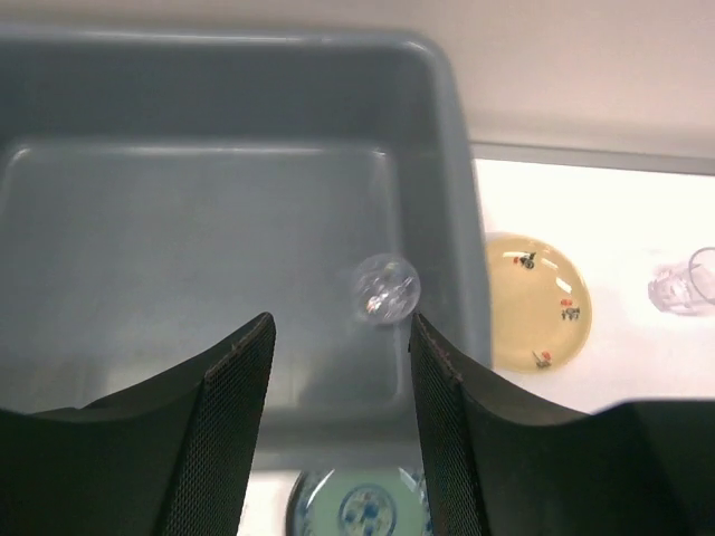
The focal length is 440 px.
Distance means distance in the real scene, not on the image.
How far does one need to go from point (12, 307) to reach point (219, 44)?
33.3 cm

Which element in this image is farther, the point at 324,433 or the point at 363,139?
the point at 363,139

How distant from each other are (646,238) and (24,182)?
0.718 metres

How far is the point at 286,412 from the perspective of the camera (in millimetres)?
425

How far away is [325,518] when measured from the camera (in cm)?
40.3

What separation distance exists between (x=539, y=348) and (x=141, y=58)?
477 millimetres

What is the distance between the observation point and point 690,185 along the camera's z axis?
0.551m

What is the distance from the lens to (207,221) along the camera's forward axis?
1.576 ft

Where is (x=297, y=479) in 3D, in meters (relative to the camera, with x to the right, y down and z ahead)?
(-0.056, 0.195, 0.411)

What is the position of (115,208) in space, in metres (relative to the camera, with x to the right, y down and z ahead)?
(-0.265, -0.070, 0.477)

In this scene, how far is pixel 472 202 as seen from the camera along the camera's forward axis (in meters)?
0.356

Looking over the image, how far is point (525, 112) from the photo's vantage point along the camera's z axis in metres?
0.496

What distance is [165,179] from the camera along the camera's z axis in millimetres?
492

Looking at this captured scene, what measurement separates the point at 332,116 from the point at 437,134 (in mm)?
146

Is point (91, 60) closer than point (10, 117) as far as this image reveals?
Yes

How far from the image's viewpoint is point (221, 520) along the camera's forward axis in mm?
92

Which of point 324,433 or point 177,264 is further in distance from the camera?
point 177,264
